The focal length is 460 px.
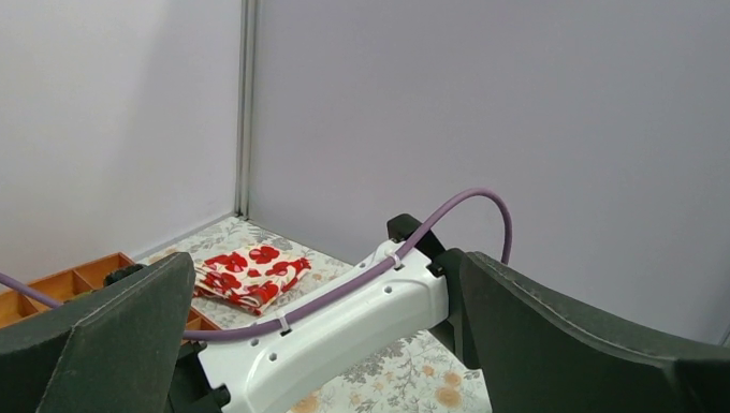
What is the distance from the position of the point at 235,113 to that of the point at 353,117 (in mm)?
306

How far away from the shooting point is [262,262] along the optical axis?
915mm

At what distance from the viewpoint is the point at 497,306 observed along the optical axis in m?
0.120

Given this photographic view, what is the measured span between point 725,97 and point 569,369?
0.785m

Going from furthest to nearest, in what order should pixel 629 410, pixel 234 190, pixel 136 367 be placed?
pixel 234 190 > pixel 136 367 > pixel 629 410

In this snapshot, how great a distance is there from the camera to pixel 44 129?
0.688 m

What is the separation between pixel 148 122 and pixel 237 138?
271 millimetres

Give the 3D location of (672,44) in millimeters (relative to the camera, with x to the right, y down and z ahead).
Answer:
(445, -235, 688)

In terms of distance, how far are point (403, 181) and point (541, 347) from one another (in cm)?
87.2

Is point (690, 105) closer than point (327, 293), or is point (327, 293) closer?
point (327, 293)

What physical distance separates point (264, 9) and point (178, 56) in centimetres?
22.6

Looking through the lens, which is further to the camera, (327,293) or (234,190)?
(234,190)

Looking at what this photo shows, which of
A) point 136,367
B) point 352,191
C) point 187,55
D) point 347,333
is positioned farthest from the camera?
point 352,191

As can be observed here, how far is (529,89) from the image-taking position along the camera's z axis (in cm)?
79.6

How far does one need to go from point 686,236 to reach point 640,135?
0.179 metres

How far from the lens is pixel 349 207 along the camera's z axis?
1046mm

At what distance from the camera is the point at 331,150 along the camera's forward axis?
1.021 m

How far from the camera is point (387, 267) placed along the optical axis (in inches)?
13.54

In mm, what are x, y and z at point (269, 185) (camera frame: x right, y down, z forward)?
(-237, -53, 1135)

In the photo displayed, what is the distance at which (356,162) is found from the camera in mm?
1001

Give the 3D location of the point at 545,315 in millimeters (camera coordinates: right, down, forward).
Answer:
(36, 22, 94)

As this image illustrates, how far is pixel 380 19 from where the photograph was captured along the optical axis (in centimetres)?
87.4
